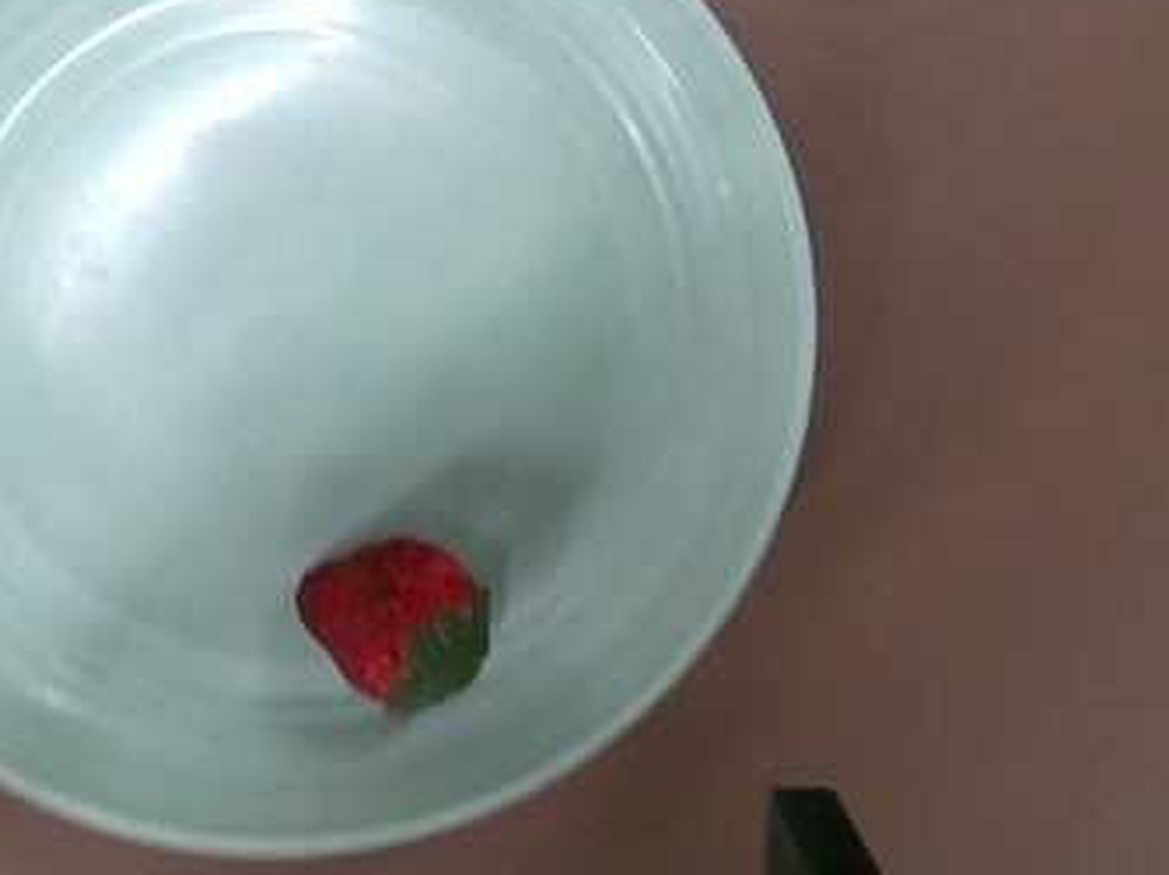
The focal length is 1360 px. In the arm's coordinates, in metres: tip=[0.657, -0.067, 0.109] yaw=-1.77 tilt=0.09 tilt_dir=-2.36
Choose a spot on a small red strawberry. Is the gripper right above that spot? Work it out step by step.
Small red strawberry: pixel (393, 610)
Where the gripper would land: (362, 554)
Gap right in the image: about 0.005 m
Gap up in the image: about -0.008 m
Image right, in the arm's axes = (cos(yaw), sin(yaw)) = (cos(-1.77), sin(-1.77)) = (-0.198, -0.980)
Image up, in the arm's axes = (-sin(yaw), cos(yaw)) = (0.980, -0.198)
Move = gap right * image right + gap up * image up = 0.005 * (-0.198, -0.980) + (-0.008) * (0.980, -0.198) = (-0.009, -0.003) m
Goal = tip + move = (0.657, -0.067) + (-0.009, -0.003) = (0.648, -0.070) m
Length of the move = sqrt((-0.009)^2 + (-0.003)^2) = 0.009 m
Lined up (within 0.02 m)? 0.009 < 0.02, so yes
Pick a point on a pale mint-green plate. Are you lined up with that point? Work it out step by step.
Pale mint-green plate: pixel (271, 190)
Where the gripper would land: (362, 554)
Gap right in the image: about -0.016 m
Gap up in the image: about 0.069 m
Image right, in the arm's axes = (cos(yaw), sin(yaw)) = (cos(-1.77), sin(-1.77)) = (-0.198, -0.980)
Image up, in the arm's axes = (-sin(yaw), cos(yaw)) = (0.980, -0.198)
Move = gap right * image right + gap up * image up = -0.016 * (-0.198, -0.980) + 0.069 * (0.980, -0.198) = (0.071, 0.002) m
Goal = tip + move = (0.657, -0.067) + (0.071, 0.002) = (0.728, -0.065) m
Length of the move = sqrt(0.071^2 + 0.002^2) = 0.071 m
Lined up (within 0.02 m)? 0.071 >= 0.02, so no
